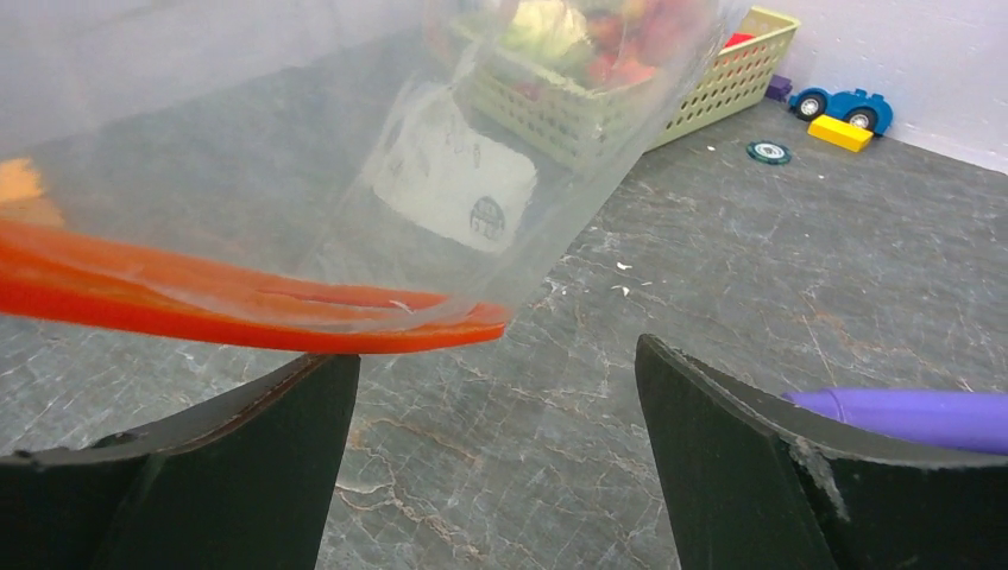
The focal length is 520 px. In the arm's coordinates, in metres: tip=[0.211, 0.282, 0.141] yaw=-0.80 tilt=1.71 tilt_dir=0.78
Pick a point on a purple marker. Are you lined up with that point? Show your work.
Purple marker: pixel (957, 420)
Going straight down, the gripper lands at: (494, 530)
Error right in the image ≈ 0.226 m
Error up in the image ≈ 0.040 m
Image right, in the arm's axes = (cos(yaw), sin(yaw)) = (cos(-0.80), sin(-0.80)) = (0.697, -0.717)
Image up, in the arm's axes = (-sin(yaw), cos(yaw)) = (0.717, 0.697)
Move = error right * image right + error up * image up = 0.226 * (0.697, -0.717) + 0.040 * (0.717, 0.697) = (0.186, -0.134) m
Target = tip + move = (0.211, 0.282) + (0.186, -0.134) = (0.397, 0.148) m
Distance to move = sqrt(0.186^2 + (-0.134)^2) = 0.229 m
Lined up (within 0.02 m)? 0.229 >= 0.02, so no
